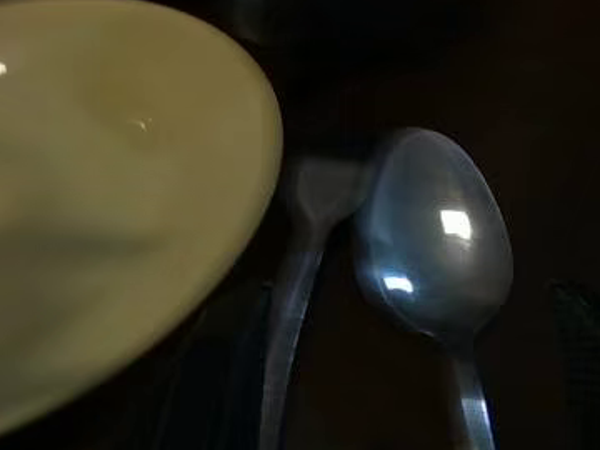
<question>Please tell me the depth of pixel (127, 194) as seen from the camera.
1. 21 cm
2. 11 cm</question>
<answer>1.</answer>
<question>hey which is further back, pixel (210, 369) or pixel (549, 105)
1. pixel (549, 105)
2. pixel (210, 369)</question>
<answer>1.</answer>
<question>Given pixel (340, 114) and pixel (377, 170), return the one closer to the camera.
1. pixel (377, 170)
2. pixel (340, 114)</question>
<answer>1.</answer>
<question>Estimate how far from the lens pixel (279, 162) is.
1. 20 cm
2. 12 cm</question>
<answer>1.</answer>
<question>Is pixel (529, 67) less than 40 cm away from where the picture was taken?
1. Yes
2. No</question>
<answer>1.</answer>
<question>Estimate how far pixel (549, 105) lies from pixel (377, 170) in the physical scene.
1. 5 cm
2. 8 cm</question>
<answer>2.</answer>
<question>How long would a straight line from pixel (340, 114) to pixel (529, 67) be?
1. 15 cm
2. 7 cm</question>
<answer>2.</answer>
